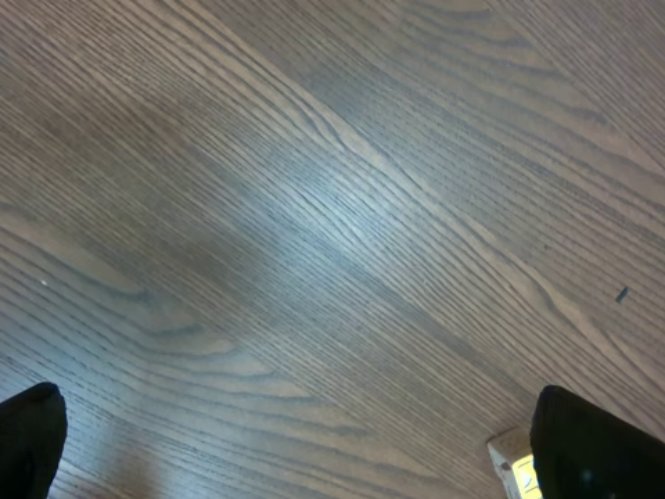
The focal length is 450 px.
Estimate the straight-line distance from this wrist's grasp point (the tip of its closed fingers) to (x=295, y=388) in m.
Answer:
0.22

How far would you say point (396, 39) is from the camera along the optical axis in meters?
0.30

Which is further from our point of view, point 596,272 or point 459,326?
point 596,272

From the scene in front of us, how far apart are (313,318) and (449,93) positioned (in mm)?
177

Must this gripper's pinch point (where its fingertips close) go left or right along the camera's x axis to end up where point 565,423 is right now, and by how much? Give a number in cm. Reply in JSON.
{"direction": "right", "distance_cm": 5.0}

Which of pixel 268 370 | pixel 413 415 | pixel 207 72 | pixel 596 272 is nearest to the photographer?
pixel 207 72

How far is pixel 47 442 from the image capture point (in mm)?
78

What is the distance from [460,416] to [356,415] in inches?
3.16

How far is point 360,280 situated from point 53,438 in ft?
0.79

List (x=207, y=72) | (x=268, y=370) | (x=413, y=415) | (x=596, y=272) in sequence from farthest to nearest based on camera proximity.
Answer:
(x=596, y=272)
(x=413, y=415)
(x=268, y=370)
(x=207, y=72)

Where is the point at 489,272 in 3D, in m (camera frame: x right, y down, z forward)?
(0.111, 0.016, 0.333)

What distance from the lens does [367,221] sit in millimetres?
306

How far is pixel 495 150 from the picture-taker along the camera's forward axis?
324 mm

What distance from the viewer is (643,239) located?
1.190 feet

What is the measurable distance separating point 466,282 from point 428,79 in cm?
14.1

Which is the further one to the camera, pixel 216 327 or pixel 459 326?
pixel 459 326

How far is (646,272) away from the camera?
367 millimetres

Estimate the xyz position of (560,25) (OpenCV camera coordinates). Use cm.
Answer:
(15.8, -15.6, 32.7)

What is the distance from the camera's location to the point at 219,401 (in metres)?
0.29

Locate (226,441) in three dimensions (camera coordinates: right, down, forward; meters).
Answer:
(-0.072, 0.130, 0.297)

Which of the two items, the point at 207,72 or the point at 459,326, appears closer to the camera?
the point at 207,72

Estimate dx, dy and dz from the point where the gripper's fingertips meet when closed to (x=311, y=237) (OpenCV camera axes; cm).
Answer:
(-0.5, -4.2, 20.2)

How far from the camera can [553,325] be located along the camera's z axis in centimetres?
35.1

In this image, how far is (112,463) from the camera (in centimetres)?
28.0

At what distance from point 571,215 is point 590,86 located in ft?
0.30

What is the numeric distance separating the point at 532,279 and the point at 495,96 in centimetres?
13.4

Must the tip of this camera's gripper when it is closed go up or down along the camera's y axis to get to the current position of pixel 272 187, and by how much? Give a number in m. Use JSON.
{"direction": "up", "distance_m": 0.074}
